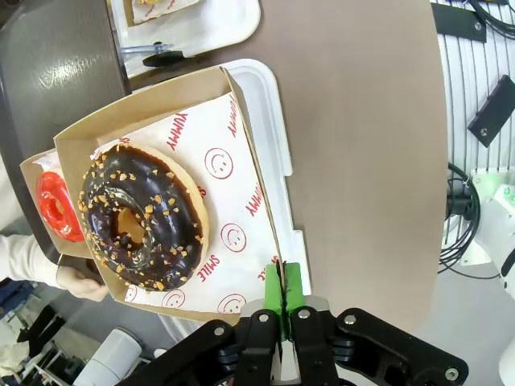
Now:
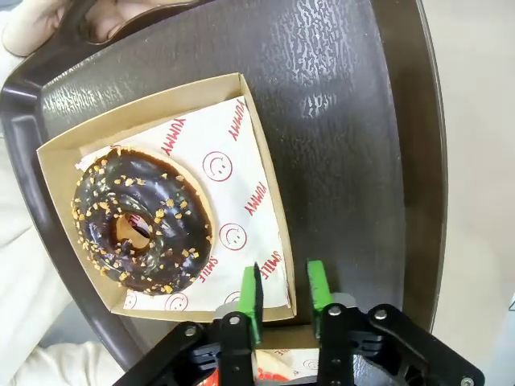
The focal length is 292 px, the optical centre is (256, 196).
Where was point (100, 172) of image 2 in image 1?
moved
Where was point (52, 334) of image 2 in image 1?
[16, 230]
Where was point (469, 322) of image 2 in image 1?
[385, 260]
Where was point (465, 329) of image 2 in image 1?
[382, 268]
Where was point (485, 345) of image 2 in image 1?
[420, 299]
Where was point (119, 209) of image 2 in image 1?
moved
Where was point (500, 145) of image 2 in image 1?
[372, 44]
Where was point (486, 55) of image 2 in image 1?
out of view
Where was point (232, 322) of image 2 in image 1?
on the gripper
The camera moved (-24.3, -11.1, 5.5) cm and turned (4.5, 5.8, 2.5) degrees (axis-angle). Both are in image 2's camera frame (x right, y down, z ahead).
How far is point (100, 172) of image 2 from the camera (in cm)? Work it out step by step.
Same point in image 1: it moved, so can't triangulate
Depth ≈ 13.7 cm
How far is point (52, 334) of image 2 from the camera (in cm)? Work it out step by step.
Same point in image 1: (16, 230)
Lens distortion: too large to triangulate
Depth ≈ 40.4 cm
